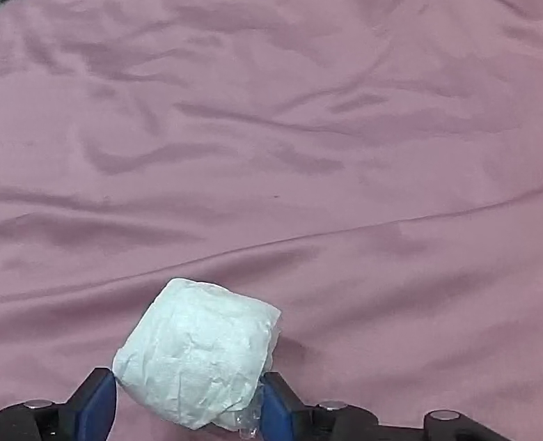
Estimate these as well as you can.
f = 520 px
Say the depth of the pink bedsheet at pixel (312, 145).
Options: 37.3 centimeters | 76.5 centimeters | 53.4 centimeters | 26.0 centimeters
26.0 centimeters
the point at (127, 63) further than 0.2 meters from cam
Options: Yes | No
Yes
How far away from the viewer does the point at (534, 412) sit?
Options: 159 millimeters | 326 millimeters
159 millimeters
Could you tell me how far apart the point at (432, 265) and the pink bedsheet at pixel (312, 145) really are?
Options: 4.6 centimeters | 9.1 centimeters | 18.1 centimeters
9.1 centimeters
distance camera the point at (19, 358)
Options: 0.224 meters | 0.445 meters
0.224 meters
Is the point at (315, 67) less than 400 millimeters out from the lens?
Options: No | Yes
Yes
